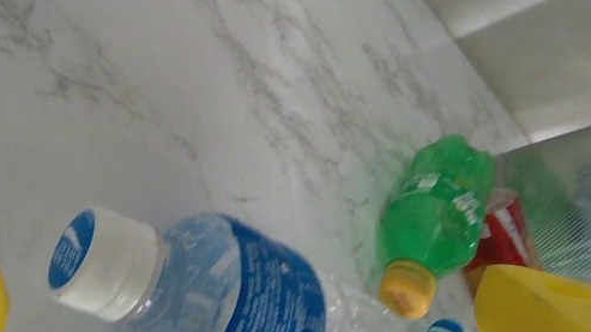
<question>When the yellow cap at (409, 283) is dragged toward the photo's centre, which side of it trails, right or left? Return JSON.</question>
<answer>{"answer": "right"}</answer>
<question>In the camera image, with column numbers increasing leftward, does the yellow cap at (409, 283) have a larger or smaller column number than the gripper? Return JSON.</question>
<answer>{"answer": "smaller"}</answer>
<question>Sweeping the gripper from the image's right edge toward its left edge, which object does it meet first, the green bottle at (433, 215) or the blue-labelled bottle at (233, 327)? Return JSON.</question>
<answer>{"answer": "the green bottle"}</answer>
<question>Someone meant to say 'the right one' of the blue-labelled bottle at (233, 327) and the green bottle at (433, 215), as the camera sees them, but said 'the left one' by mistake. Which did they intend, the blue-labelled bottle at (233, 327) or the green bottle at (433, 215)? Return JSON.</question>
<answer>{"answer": "the green bottle"}</answer>
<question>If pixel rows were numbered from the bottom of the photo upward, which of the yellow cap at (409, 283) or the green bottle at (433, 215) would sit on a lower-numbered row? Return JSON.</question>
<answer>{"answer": "the yellow cap"}</answer>
